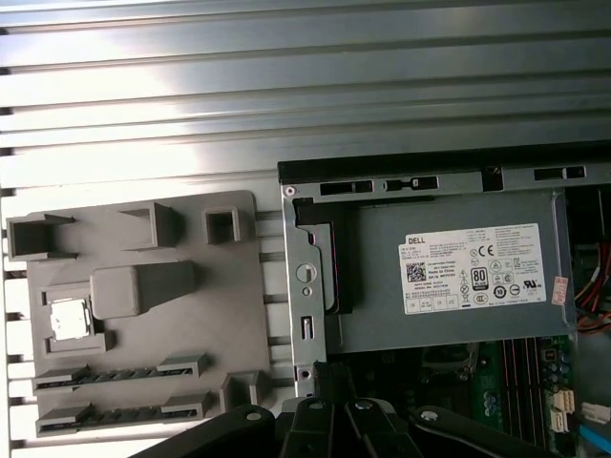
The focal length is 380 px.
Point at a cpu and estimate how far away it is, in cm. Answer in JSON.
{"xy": [70, 318], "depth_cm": 34.0}
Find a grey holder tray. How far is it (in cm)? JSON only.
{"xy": [192, 325], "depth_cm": 35.2}
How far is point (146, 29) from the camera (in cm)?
36.7
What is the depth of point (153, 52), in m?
0.367
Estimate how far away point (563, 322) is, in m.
0.202
